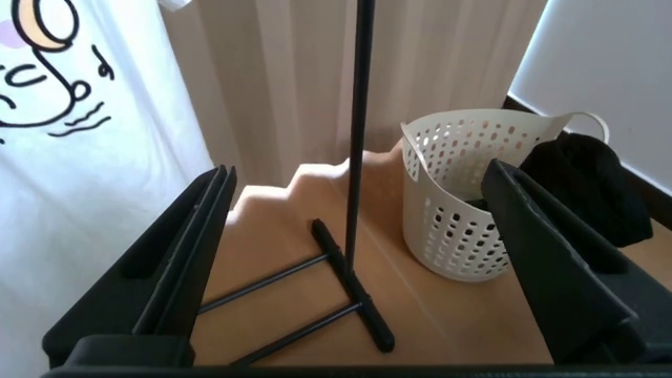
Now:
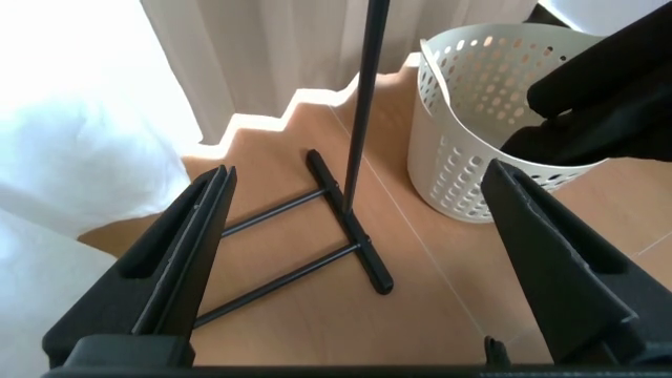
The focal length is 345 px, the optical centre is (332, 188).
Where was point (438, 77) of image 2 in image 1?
[415, 148]
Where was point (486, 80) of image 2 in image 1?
[464, 155]
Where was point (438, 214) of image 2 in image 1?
[433, 275]
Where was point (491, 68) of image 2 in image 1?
[467, 145]
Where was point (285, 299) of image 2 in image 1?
[291, 358]
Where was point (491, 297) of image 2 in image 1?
[491, 353]
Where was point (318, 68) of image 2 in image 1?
[321, 150]
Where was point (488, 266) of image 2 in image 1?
[485, 322]
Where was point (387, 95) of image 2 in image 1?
[382, 171]
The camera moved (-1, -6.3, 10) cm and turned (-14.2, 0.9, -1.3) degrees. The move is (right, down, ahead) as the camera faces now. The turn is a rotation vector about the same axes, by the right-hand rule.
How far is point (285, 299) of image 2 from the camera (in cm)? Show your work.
In image 1: (291, 358)
Lens distortion: small
With the camera's turn undone = (291, 358) rotated by (14.2, -0.9, 1.3) degrees = (286, 261)
Parallax in y = 261 − 299 = -38 px
Pixels from centre = 261 − 188 = 73 px
Depth = (focal length × move down − pixels from centre × move ahead) ÷ parallax = (345 × (-6.3) − 73 × 10) ÷ (-38) = (-2173.5 − 730) ÷ (-38) = -2903.5 ÷ (-38) = 76.4 cm
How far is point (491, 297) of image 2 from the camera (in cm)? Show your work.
In image 1: (491, 353)
Lens distortion: small
With the camera's turn undone = (491, 353) rotated by (14.2, -0.9, 1.3) degrees = (469, 260)
Parallax in y = 260 − 297 = -37 px
Pixels from centre = 260 − 188 = 72 px
Depth = (focal length × move down − pixels from centre × move ahead) ÷ parallax = (345 × (-6.3) − 72 × 10) ÷ (-37) = (-2173.5 − 720) ÷ (-37) = -2893.5 ÷ (-37) = 78.2 cm
